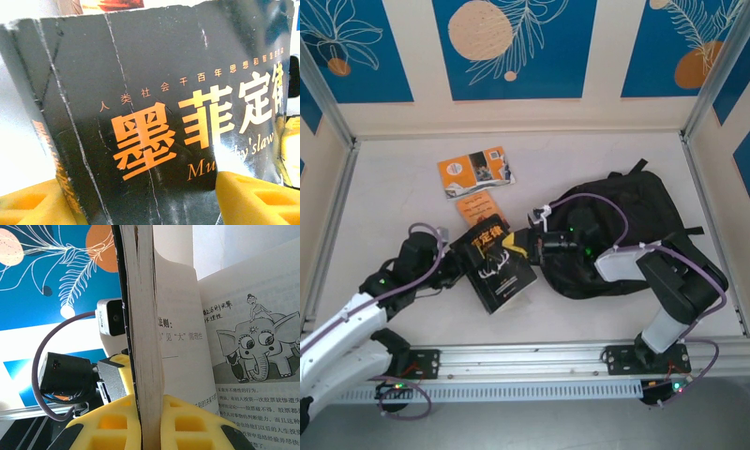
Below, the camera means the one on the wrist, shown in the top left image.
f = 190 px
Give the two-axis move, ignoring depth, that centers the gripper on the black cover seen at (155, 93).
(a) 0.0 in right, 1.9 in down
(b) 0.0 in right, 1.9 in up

b

